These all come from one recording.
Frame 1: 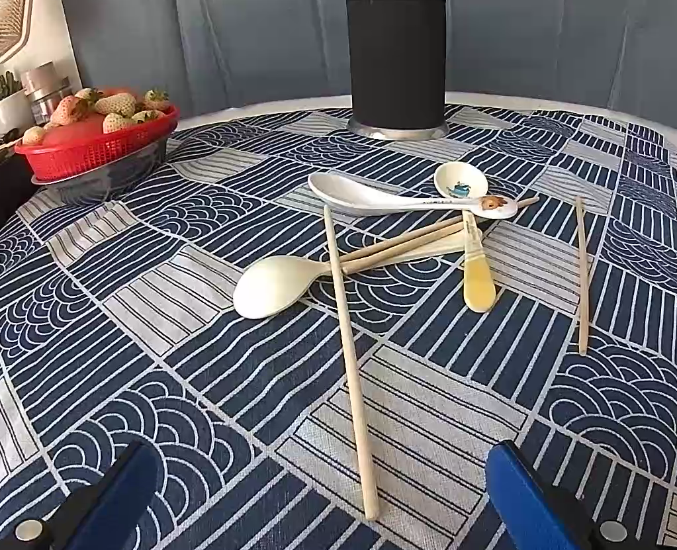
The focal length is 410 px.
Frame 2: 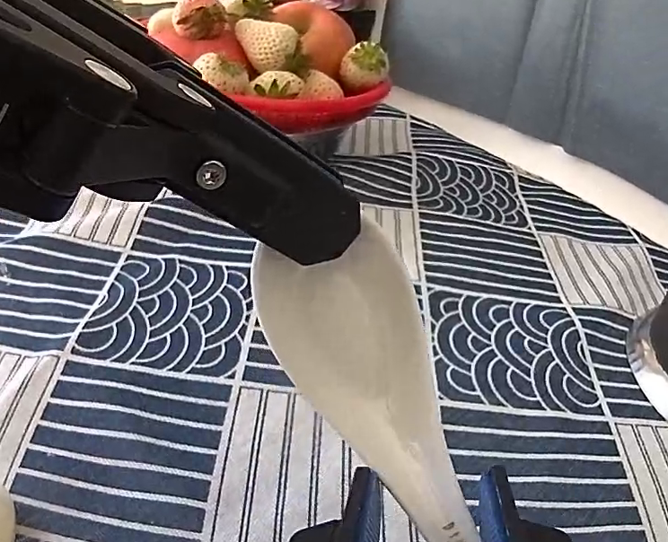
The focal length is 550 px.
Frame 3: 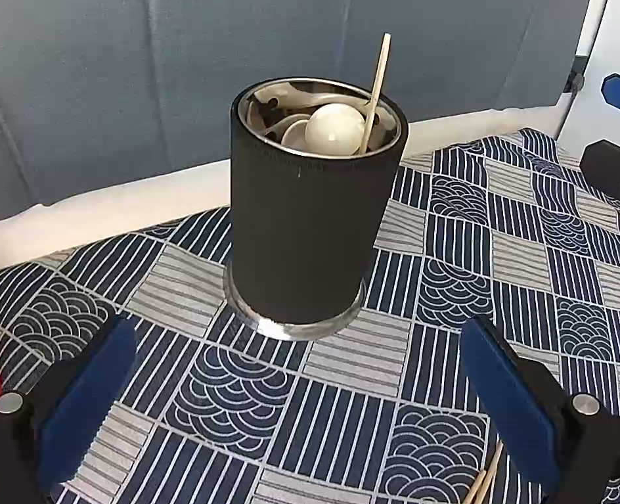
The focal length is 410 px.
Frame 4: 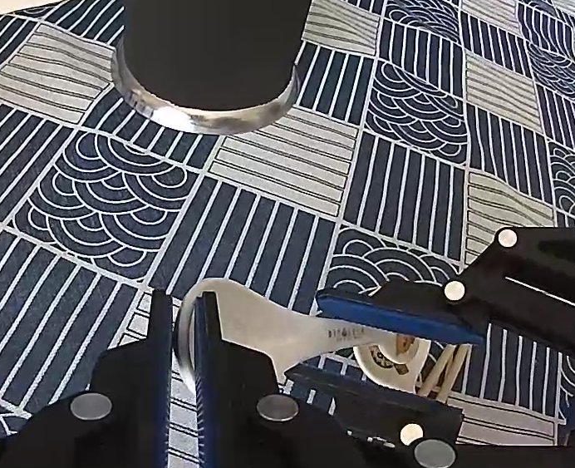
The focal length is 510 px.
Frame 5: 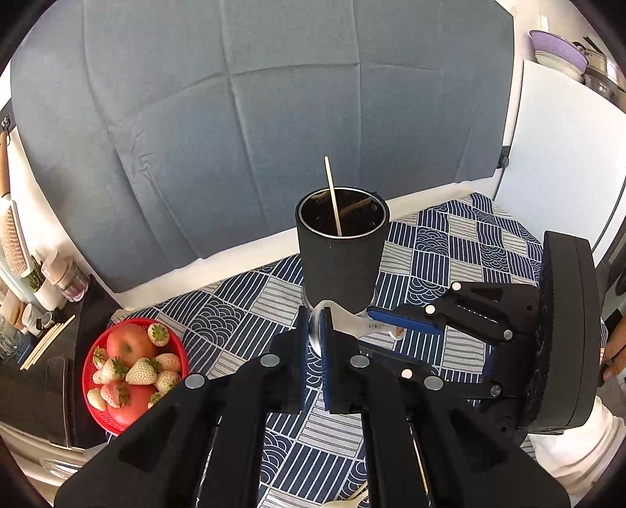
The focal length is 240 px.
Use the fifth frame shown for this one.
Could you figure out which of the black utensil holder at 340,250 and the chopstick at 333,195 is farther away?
The chopstick.
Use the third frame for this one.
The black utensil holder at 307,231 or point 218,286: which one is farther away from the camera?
Point 218,286, it's more distant.
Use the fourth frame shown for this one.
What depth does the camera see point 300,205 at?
Close to 0.268 m.
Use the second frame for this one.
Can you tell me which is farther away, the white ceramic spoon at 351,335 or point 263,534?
It would be point 263,534.
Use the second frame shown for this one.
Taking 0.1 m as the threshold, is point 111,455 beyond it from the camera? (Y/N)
Y
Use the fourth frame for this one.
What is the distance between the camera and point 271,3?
0.228 m or so.
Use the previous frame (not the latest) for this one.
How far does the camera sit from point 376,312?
The camera is 0.171 m from point 376,312.
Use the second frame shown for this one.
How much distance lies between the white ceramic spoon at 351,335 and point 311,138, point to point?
About 0.217 m.
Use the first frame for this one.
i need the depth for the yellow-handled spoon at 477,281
I'd estimate 0.201 m.
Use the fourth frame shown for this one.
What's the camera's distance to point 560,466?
The depth is 0.124 m.
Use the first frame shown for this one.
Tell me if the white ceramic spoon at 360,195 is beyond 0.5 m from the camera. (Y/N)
N
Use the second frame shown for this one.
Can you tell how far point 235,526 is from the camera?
0.151 m from the camera.
